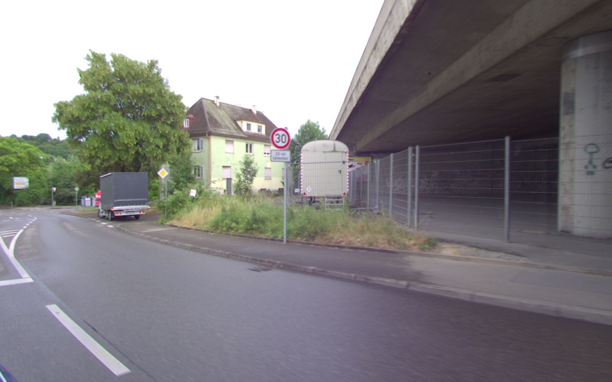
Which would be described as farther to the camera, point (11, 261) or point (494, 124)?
point (494, 124)

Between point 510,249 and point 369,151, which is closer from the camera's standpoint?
point 510,249

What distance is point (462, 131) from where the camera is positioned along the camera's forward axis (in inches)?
1033

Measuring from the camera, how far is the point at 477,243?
794cm

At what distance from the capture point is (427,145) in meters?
35.9

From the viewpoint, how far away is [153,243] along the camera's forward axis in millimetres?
13379

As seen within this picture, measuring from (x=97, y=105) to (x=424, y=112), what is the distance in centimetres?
2577

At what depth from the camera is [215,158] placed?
41.4 m

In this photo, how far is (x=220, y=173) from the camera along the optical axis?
4208cm

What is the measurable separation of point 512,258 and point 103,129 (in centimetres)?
3067

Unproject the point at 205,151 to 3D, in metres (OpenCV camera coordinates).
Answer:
(-10.76, -4.13, 41.17)

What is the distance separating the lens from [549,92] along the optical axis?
1427 centimetres

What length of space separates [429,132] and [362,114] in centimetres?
504

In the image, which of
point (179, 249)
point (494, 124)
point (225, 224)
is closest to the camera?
point (179, 249)

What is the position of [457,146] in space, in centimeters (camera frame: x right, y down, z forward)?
(1449, -419, 3666)

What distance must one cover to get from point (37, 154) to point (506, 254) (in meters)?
77.1

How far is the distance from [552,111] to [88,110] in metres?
31.4

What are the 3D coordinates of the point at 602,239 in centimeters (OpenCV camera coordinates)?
(608, 97, 786)

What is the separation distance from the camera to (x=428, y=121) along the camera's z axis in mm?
21290

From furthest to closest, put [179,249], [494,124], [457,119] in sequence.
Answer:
1. [494,124]
2. [457,119]
3. [179,249]

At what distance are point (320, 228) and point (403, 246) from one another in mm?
2749

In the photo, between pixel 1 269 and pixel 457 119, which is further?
pixel 457 119

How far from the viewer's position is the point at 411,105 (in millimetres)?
18853
